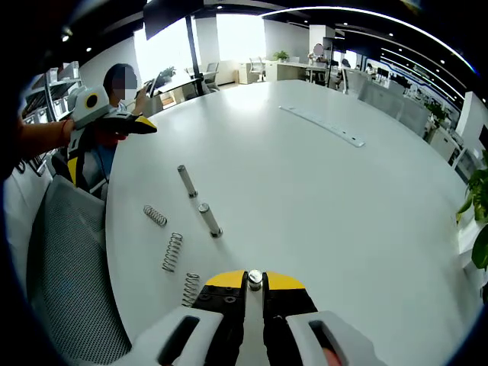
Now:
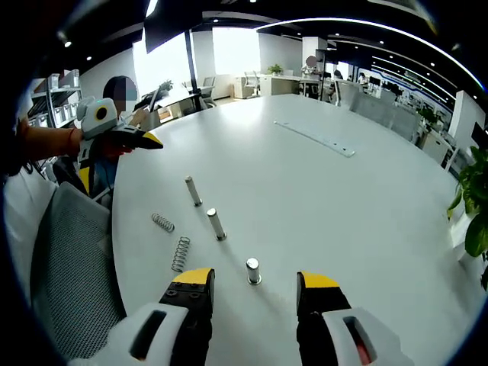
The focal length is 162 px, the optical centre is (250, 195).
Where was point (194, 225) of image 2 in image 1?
[188, 218]
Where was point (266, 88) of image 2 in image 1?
[272, 74]
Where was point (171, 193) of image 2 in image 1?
[166, 182]
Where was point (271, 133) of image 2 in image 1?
[275, 118]
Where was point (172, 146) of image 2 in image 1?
[171, 132]
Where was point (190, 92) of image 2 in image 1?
[191, 77]
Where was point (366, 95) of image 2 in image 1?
[374, 85]
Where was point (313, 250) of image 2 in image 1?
[318, 251]
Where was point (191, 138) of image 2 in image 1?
[191, 123]
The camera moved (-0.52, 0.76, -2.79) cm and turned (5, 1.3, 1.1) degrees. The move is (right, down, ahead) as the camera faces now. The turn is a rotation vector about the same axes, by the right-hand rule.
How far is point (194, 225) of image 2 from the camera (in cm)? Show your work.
In image 1: (188, 218)
Lens distortion: small
Corrected for the turn = (188, 218) rotated by (-5, -1.3, -1.1) degrees = (183, 234)
Disparity in x = 183 − 194 = -11 px
Pixels from centre = 183 − 250 = -67 px
Depth = (focal length × move right − pixels from centre × move ahead) / disparity = (162 × (-0.52) − (-67) × (-2.79)) / (-11) = (-84.24 − 186.93) / (-11) = -271.17 / (-11) = 24.7 cm
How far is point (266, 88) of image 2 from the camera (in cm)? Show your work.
In image 1: (272, 74)
Lens distortion: too large to triangulate
Estimated depth ≈ 329.3 cm
